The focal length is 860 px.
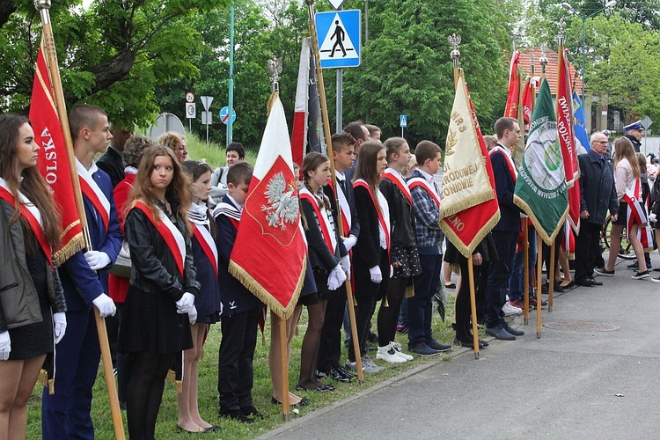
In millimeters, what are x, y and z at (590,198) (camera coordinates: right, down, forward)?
(3867, -321, 12727)

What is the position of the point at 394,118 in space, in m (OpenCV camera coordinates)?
(3.78, -5.93, 49.97)

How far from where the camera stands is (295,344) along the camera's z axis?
8719 millimetres

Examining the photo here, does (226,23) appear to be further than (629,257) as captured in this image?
Yes

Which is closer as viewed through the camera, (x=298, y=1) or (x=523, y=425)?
(x=523, y=425)

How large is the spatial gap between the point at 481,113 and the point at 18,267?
4969 cm

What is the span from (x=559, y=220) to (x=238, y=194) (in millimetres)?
4679

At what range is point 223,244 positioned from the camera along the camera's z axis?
6301mm

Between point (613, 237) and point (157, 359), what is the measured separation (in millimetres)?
10358

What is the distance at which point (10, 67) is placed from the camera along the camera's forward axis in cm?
838

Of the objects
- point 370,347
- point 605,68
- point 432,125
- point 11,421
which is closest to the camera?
point 11,421

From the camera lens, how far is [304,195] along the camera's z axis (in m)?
6.84

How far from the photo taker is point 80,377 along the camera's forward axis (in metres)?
5.16

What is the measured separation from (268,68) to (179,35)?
3045 millimetres

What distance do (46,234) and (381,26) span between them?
48184mm

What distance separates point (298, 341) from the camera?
8.82m

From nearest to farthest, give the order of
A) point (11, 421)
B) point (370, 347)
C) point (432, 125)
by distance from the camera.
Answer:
point (11, 421), point (370, 347), point (432, 125)

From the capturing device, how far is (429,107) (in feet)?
155

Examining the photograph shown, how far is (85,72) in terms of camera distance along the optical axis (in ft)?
28.3

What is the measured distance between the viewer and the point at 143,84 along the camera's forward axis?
9539mm

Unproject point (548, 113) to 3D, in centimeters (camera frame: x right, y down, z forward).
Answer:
(248, -120, 971)

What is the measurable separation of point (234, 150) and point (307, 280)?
126 inches
